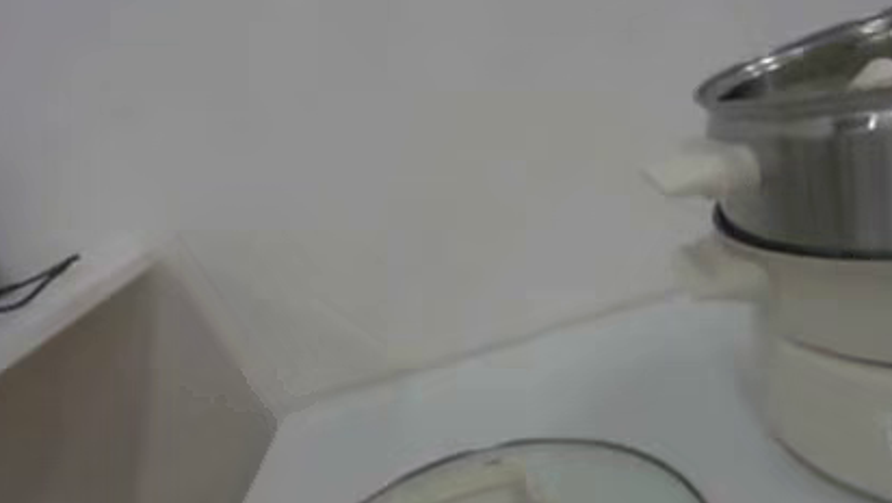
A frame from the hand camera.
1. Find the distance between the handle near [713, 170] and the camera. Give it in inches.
Roughly 14 in.
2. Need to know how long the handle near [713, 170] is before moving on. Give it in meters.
Roughly 0.05 m.
